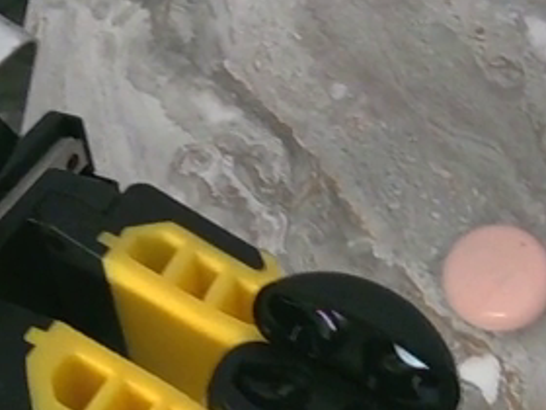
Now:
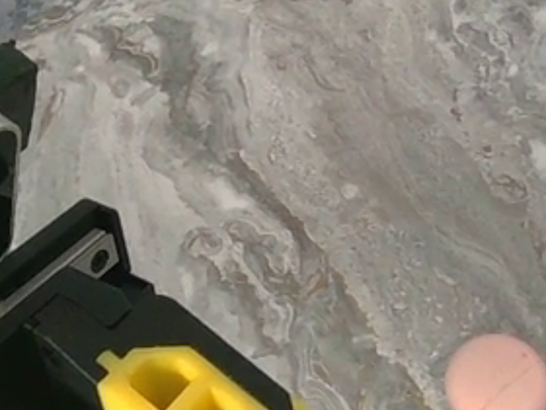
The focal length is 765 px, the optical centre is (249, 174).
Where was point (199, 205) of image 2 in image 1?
[187, 122]
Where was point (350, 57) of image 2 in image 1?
out of view
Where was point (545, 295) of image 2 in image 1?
out of view
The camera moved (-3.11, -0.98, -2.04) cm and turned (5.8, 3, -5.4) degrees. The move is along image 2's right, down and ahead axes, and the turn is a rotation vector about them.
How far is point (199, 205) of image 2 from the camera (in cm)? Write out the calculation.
Same point in image 1: (187, 122)
Lens distortion: small
Corrected for the turn = (187, 122) rotated by (-5.8, -3, 5.4) degrees = (148, 192)
Disparity in x = 148 - 199 = -51 px
Pixels from centre = 148 - 249 = -101 px
Depth = (focal length * move right - pixels from centre * move ahead) / disparity = (765 * (-3.11) - (-101) * (-2.04)) / (-51) = (-2379.15 - 206.04) / (-51) = -2585.19 / (-51) = 50.7 cm
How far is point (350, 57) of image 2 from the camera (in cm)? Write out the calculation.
Same point in image 1: out of view, so can't triangulate
Depth by eye ≈ 53.0 cm
